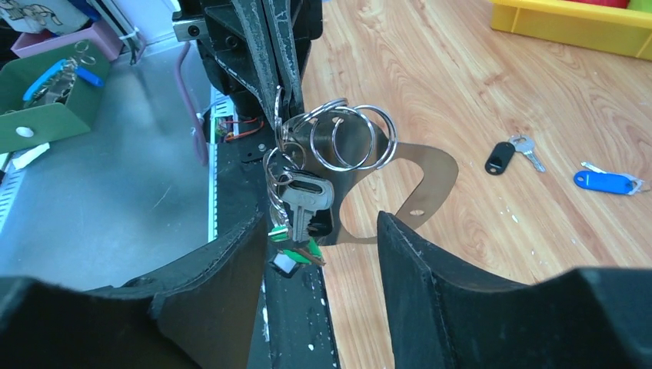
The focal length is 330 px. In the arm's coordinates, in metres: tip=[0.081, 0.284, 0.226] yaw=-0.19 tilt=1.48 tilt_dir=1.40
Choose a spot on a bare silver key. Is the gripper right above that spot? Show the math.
Bare silver key: pixel (308, 192)
Spot straight below the gripper: (309, 222)
Gap right in the image ~ 0.006 m
Gap up in the image ~ 0.001 m
Image right, in the arm's axes = (cos(yaw), sin(yaw)) = (cos(-0.19), sin(-0.19)) = (0.982, -0.189)
Image up, in the arm's axes = (-sin(yaw), cos(yaw)) = (0.189, 0.982)
Move = gap right * image right + gap up * image up = 0.006 * (0.982, -0.189) + 0.001 * (0.189, 0.982) = (0.006, 0.000) m
Target = tip + move = (0.081, 0.284) + (0.006, 0.000) = (0.087, 0.284) m
Length of the move = sqrt(0.006**2 + 0.000**2) = 0.006 m
Lined up (within 0.02 m)? 0.006 < 0.02, so yes
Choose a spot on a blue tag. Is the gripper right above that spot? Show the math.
Blue tag: pixel (605, 182)
Spot straight below the gripper: (309, 222)
Gap right in the image ~ 0.264 m
Gap up in the image ~ 0.124 m
Image right, in the arm's axes = (cos(yaw), sin(yaw)) = (cos(-0.19), sin(-0.19)) = (0.982, -0.189)
Image up, in the arm's axes = (-sin(yaw), cos(yaw)) = (0.189, 0.982)
Move = gap right * image right + gap up * image up = 0.264 * (0.982, -0.189) + 0.124 * (0.189, 0.982) = (0.283, 0.072) m
Target = tip + move = (0.081, 0.284) + (0.283, 0.072) = (0.364, 0.356) m
Length of the move = sqrt(0.283**2 + 0.072**2) = 0.292 m
Lined up (within 0.02 m)? 0.292 >= 0.02, so no
